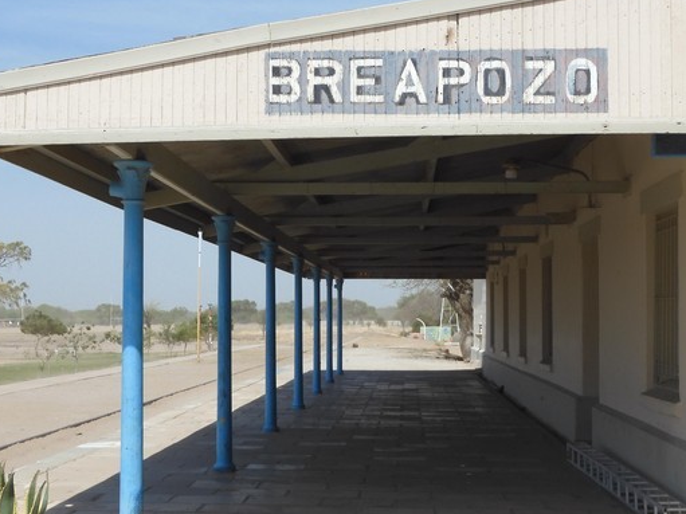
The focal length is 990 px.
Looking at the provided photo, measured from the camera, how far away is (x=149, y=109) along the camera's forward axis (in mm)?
6479

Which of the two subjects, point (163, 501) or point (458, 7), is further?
point (163, 501)

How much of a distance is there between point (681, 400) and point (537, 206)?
7.29 metres

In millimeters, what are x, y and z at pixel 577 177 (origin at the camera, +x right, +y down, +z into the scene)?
(2936, -991, 12276)

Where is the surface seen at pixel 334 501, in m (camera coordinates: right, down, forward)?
(-0.07, 2.25, 9.06)

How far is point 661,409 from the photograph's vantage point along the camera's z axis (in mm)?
8550

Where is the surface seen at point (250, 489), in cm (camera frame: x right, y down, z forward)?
(-91, 229, 974)

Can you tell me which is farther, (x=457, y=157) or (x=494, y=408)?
(x=494, y=408)

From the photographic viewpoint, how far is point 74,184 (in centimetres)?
844

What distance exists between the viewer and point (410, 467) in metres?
11.0

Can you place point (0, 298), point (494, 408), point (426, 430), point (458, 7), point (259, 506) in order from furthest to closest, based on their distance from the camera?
point (0, 298)
point (494, 408)
point (426, 430)
point (259, 506)
point (458, 7)

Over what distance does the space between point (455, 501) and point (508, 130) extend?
4.22 meters

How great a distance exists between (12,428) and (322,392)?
776cm

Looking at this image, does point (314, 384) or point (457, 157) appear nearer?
point (457, 157)

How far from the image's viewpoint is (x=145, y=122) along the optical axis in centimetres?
648

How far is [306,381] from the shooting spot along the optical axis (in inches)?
1014

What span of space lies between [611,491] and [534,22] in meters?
4.93

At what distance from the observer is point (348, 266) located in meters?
23.2

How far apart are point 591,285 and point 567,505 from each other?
417 centimetres

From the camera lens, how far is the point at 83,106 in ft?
21.4

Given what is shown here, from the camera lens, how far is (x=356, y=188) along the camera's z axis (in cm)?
960

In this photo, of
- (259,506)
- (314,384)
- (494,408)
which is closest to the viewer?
(259,506)

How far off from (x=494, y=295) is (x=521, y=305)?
518 centimetres
